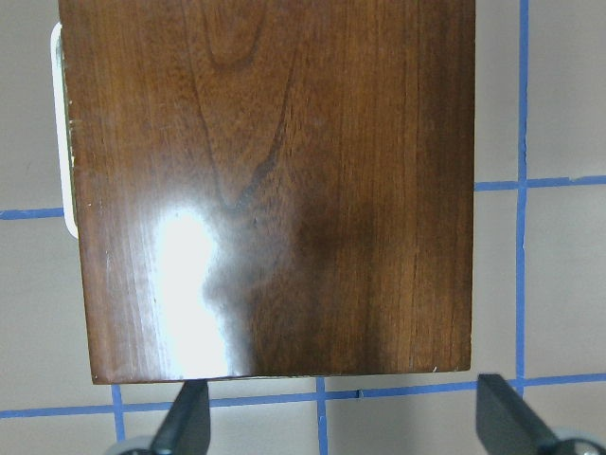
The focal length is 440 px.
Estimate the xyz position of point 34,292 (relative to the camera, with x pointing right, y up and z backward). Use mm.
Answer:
(-310, -72, -501)

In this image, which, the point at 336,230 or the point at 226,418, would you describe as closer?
the point at 336,230

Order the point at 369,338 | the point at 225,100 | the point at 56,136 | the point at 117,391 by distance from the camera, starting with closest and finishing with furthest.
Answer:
1. the point at 225,100
2. the point at 369,338
3. the point at 56,136
4. the point at 117,391

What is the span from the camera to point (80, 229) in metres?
0.284

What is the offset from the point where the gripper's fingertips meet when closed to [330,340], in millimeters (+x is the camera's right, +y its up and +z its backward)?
(5, -18, -137)

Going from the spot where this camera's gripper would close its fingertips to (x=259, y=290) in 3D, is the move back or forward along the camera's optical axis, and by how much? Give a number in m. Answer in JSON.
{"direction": "forward", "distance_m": 0.133}

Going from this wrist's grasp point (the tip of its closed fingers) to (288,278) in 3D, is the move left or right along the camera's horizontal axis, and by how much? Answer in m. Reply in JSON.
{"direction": "left", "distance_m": 0.024}

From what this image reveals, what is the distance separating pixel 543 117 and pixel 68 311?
0.585 m

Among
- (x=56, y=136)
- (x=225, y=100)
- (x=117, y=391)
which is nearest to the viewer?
(x=225, y=100)

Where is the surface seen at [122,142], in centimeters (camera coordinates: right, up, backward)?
(-11.6, 5.5, -27.9)

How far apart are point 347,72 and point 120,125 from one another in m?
0.147

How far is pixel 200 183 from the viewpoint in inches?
11.16

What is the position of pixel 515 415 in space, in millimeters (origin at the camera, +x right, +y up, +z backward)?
(57, -50, -118)

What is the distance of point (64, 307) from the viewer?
1.652ft

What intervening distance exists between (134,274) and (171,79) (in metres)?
0.128

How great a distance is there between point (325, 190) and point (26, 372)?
1.480ft

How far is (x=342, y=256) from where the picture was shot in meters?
0.291

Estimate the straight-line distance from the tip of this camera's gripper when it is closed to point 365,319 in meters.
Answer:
0.139

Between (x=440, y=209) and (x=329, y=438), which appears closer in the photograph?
(x=440, y=209)

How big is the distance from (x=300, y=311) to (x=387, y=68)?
0.167 m

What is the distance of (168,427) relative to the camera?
116 mm

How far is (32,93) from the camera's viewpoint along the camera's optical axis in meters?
0.475

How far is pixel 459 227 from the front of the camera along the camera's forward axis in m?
0.291

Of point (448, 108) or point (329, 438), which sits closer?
point (448, 108)

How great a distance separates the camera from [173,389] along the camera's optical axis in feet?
1.701

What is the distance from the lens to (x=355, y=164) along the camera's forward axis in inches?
11.19

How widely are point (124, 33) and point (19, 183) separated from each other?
1.001 ft
